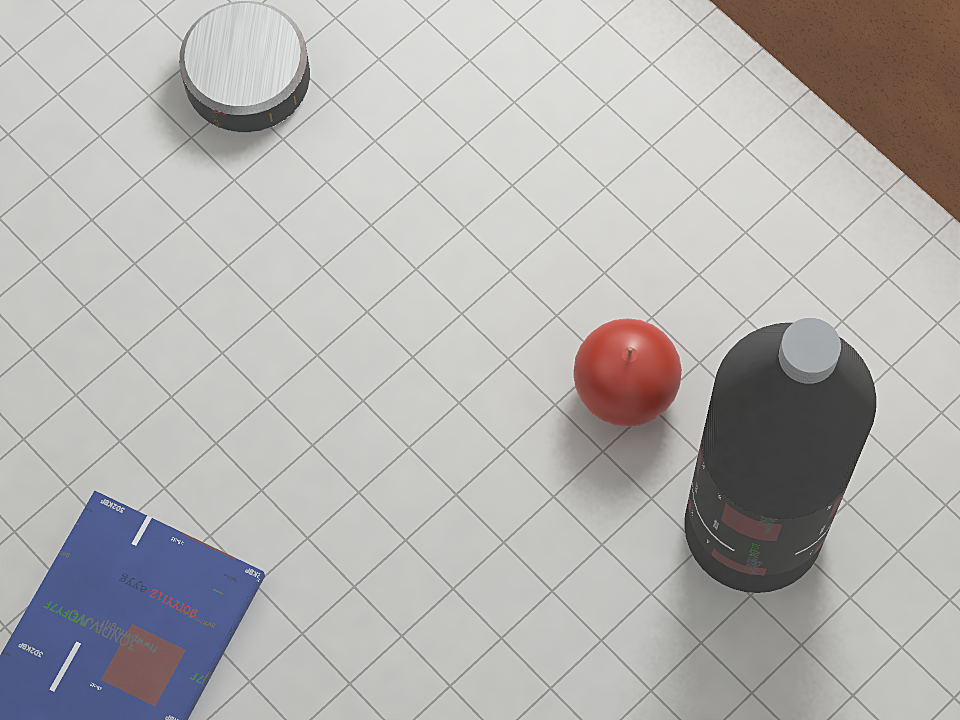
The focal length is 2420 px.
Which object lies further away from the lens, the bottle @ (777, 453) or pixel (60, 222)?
That's pixel (60, 222).
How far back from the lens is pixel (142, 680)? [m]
Roughly 1.48 m.
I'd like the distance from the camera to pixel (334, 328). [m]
About 1.57 m.
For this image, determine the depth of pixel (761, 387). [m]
Roughly 1.27 m.
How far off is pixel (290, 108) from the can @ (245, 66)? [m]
It comes to 0.04 m.
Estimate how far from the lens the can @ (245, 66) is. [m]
Estimated at 1.60 m.
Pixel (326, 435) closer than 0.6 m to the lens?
no
